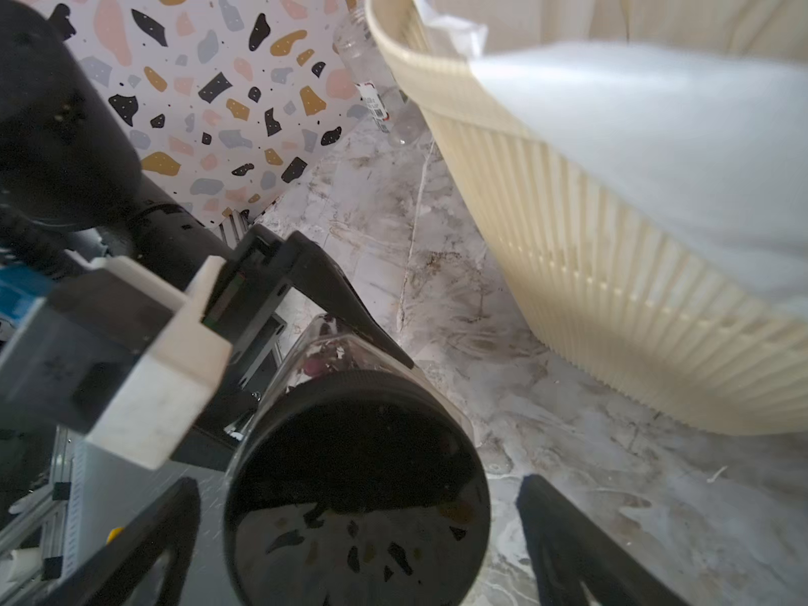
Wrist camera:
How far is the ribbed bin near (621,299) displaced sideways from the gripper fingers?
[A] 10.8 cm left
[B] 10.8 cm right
[B]
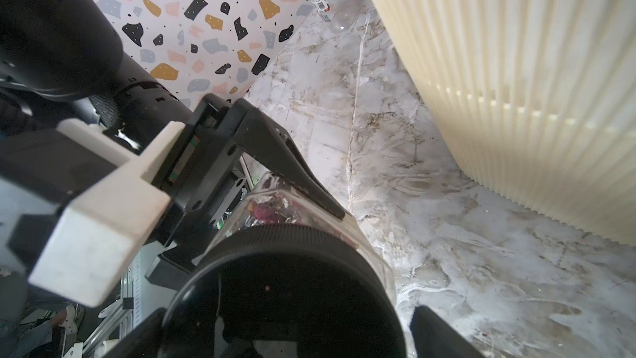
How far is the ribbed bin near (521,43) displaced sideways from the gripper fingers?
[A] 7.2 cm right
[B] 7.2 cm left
[A]
